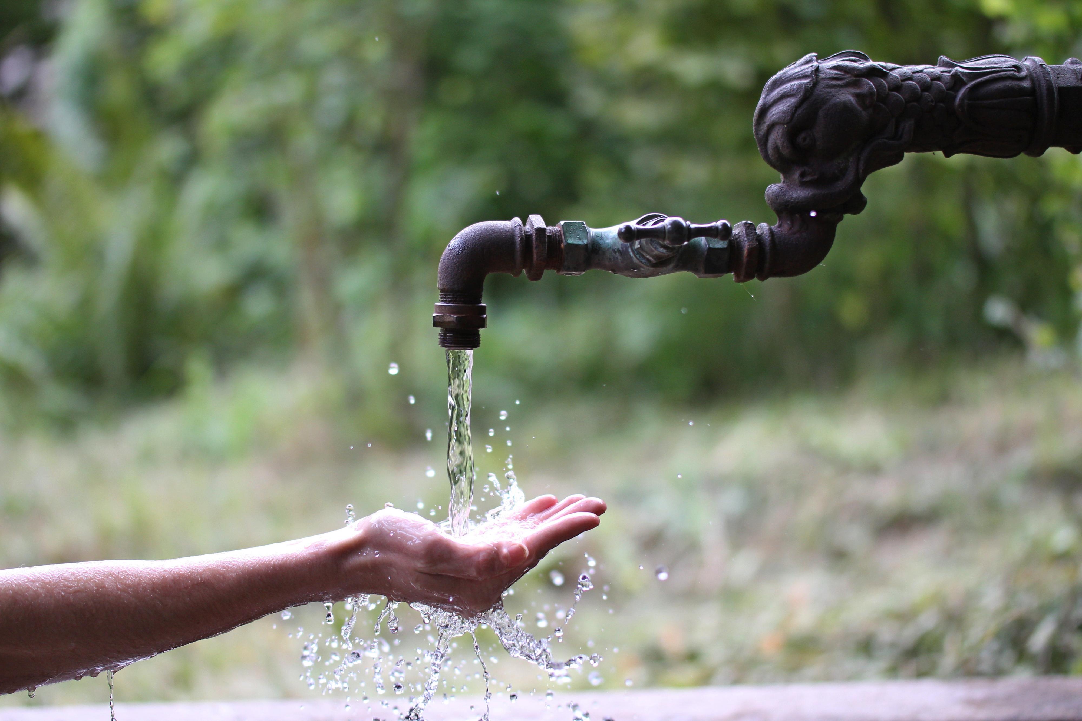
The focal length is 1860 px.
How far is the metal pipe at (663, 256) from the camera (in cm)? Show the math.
Opposite edges: (433, 310), (841, 217)
Actual span ≈ 25.6 cm
Span in pixels = √((841 − 433)² + (310 − 217)²) = 418 px
Distance from the camera = focal length × actual span ÷ span in pixels = 1860 × 25.6 ÷ 418 = 113.9 cm
